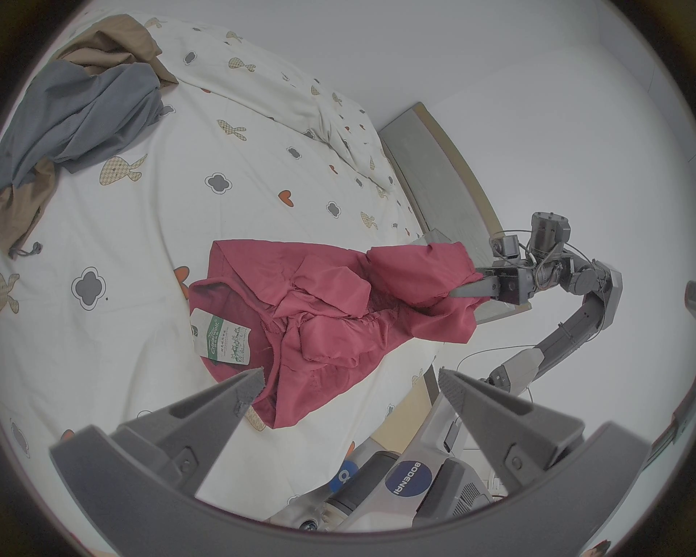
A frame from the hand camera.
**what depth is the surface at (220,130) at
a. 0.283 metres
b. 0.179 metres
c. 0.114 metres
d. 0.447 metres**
a.

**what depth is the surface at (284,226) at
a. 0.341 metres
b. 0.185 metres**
a.

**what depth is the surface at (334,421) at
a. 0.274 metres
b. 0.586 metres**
a.

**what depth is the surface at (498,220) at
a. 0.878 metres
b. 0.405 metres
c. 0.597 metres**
a.

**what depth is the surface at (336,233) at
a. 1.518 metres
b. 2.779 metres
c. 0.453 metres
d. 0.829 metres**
c.

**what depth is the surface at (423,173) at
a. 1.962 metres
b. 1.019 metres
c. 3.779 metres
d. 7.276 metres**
b.

